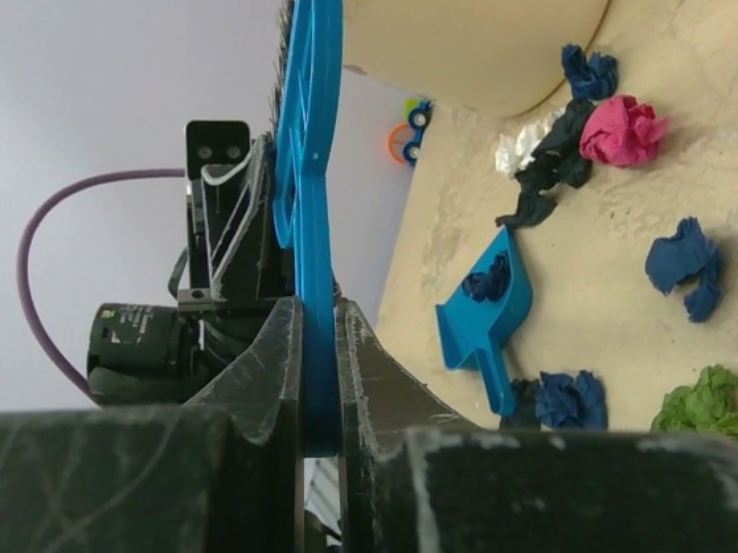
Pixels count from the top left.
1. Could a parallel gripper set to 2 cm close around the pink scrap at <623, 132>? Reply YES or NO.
NO
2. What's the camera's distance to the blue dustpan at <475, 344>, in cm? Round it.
approx. 53 cm
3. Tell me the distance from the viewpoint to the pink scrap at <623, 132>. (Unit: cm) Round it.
approx. 37 cm
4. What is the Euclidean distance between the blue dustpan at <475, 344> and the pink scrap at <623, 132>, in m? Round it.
approx. 0.23 m
